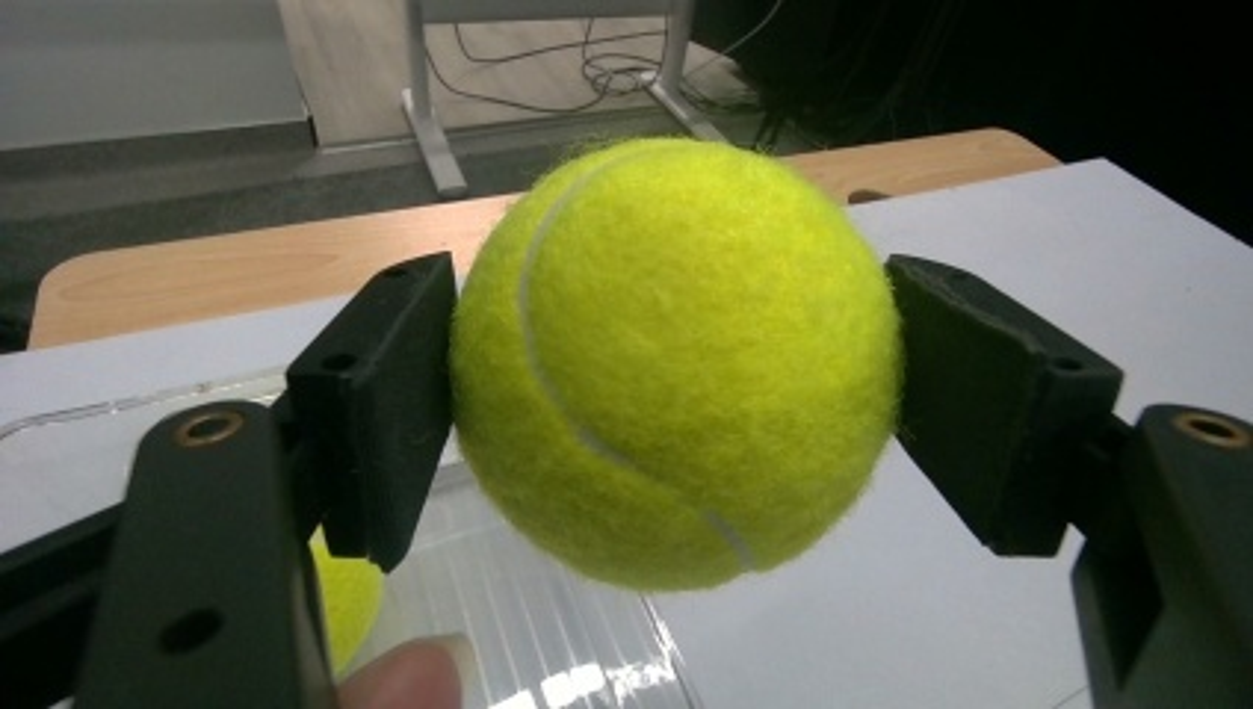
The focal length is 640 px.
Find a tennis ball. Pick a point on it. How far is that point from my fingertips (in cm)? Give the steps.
Where the fingertips would meet: pixel (654, 326), depth ≈ 10.8 cm
Tennis ball: pixel (675, 364), depth ≈ 8.4 cm
Ahead = object depth − fingertip depth = 8.4 − 10.8 = -2.4 cm
Right of the fingertips ≈ 0.2 cm
Down from the fingertips ≈ 0.6 cm
Straight-line distance = √(ahead² + right² + down²) = √((-2.4)² + 0.2² + 0.6²) = 2.5 cm
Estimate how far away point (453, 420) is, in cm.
10.6
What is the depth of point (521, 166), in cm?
172.5
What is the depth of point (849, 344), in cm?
9.0
